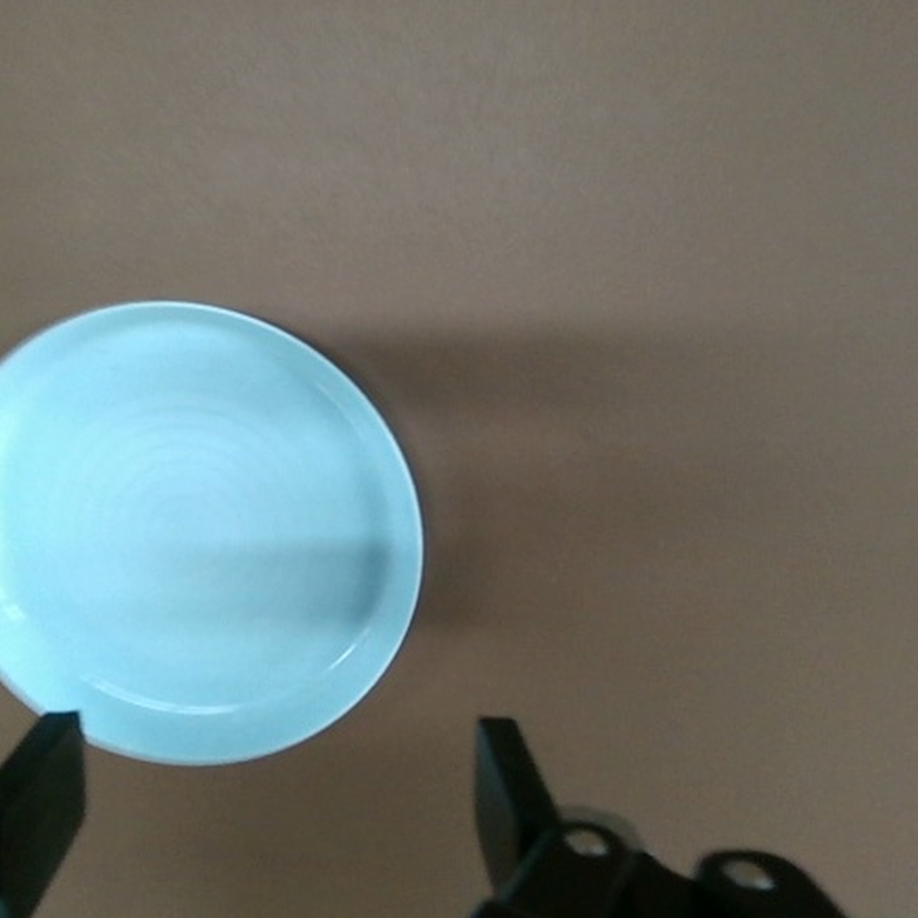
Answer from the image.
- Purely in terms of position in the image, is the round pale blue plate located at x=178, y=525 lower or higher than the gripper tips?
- The round pale blue plate located at x=178, y=525 is higher in the image.
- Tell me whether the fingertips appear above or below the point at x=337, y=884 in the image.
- The fingertips appear above the point at x=337, y=884 in the image.
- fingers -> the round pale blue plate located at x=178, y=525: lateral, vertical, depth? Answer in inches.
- It's 2.0in to the left, 0.5in up and 6.2in forward.
